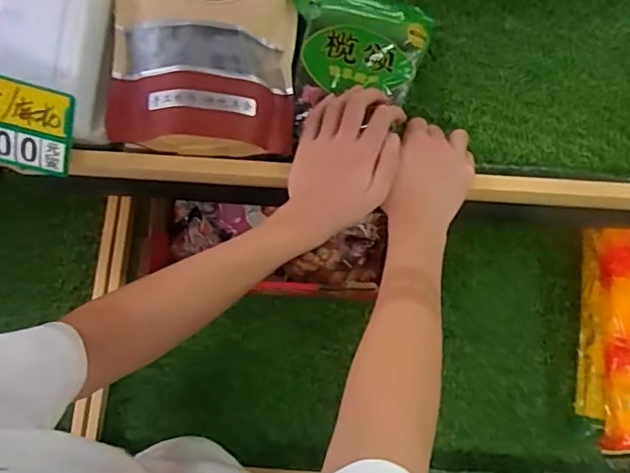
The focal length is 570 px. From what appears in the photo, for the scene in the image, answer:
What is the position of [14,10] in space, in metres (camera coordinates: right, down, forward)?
(-0.285, -0.214, 0.539)

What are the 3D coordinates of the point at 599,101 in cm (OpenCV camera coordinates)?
(31.8, -15.1, 63.1)

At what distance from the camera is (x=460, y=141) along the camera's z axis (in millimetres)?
578

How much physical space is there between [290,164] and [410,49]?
7.19 inches

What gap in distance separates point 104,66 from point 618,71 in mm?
556

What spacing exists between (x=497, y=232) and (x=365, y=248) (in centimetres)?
23.4

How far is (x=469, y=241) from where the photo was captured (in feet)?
3.179

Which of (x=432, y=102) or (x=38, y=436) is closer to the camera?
(x=38, y=436)

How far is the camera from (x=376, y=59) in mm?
602

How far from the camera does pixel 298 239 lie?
1.801ft

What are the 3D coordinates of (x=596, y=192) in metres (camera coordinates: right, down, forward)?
(0.288, -0.045, 0.578)

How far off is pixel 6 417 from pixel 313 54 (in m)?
0.427

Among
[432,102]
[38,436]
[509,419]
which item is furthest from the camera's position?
[509,419]

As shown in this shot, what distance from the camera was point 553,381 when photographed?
917 millimetres

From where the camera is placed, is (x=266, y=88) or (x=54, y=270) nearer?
(x=266, y=88)

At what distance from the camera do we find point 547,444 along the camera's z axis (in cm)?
89.6

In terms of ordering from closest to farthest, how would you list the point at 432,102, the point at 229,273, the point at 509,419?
the point at 229,273 → the point at 432,102 → the point at 509,419

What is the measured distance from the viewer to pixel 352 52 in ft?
1.955

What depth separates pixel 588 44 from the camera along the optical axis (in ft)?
2.097

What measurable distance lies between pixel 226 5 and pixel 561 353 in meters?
0.750

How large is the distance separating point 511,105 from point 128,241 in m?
0.650

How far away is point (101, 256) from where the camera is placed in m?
0.965

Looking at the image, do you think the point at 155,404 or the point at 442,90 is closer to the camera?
the point at 442,90
